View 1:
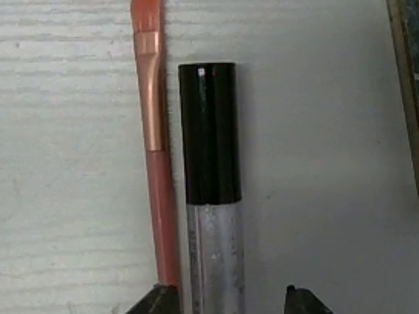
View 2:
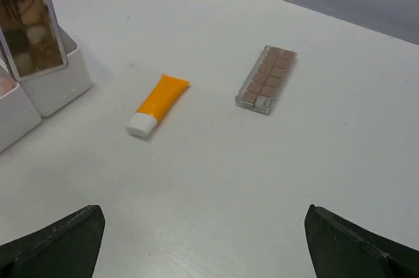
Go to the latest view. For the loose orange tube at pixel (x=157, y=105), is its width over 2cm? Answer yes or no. yes
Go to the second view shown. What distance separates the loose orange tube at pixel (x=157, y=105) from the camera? Depth: 46.0cm.
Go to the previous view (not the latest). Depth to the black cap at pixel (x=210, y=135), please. About 14.6cm.
